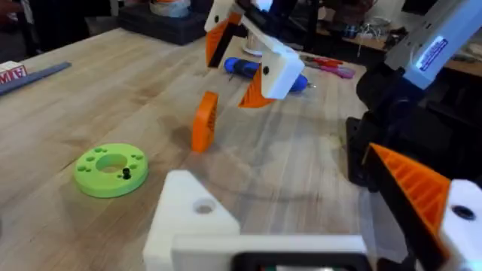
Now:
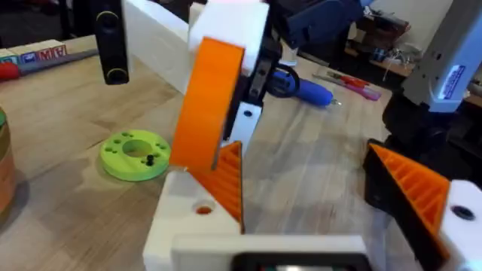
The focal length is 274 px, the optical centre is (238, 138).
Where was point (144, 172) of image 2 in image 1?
[121, 186]
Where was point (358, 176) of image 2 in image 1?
[340, 156]
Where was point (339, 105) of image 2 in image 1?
[315, 88]
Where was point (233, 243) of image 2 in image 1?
on the gripper
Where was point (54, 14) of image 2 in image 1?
[15, 31]
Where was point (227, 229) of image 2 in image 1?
on the gripper
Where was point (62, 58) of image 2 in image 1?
[24, 78]
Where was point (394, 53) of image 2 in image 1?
[365, 28]
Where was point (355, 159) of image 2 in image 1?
[336, 139]
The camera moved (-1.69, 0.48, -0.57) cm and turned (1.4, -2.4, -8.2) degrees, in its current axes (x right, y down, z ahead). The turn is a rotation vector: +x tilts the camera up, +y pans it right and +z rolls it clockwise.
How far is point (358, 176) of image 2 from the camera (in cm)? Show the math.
In image 1: (340, 156)
Lens distortion: small
With the camera's turn undone = (340, 156) rotated by (-1.4, 2.4, 8.2) degrees = (349, 179)
Parallax in x = 349 - 358 = -9 px, too small to triangulate
Estimated depth ≈ 47.1 cm
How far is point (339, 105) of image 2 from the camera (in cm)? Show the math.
In image 1: (315, 88)
Lens distortion: small
With the camera's turn undone = (315, 88) rotated by (-1.4, 2.4, 8.2) degrees = (333, 107)
Parallax in x = 333 - 339 = -6 px, too small to triangulate
Estimated depth ≈ 69.0 cm
